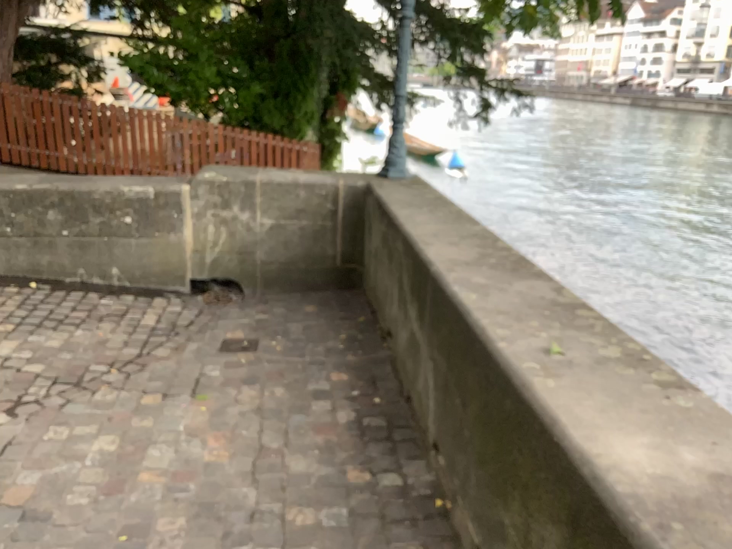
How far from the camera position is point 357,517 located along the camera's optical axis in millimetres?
2037

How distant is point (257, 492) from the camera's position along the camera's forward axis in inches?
84.6

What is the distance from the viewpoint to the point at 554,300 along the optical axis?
2.05m

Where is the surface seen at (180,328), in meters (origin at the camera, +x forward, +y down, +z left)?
(3.63, 0.32, 1.06)

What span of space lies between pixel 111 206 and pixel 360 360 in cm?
204

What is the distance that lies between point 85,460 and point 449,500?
134 centimetres

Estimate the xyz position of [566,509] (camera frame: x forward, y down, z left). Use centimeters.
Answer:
(123, 47, -41)

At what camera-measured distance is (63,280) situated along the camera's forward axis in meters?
4.15

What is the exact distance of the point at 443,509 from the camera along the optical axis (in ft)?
6.86

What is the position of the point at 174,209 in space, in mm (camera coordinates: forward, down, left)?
(4113, -442, 1241)

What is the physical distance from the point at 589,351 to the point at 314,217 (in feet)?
9.30

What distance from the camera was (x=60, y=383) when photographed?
286cm

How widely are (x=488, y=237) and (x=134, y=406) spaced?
5.86 feet

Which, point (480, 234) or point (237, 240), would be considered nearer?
point (480, 234)

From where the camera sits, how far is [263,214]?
4.23m

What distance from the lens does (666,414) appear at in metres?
1.36

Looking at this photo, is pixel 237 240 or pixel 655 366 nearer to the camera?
pixel 655 366

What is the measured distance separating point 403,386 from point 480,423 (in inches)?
47.9

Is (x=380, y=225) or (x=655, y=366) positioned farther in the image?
(x=380, y=225)

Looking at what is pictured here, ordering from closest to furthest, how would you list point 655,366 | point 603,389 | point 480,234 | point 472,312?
point 603,389 < point 655,366 < point 472,312 < point 480,234

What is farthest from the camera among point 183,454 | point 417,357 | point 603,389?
point 417,357

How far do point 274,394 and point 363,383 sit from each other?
44 cm

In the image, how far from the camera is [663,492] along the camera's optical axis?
1.09 meters
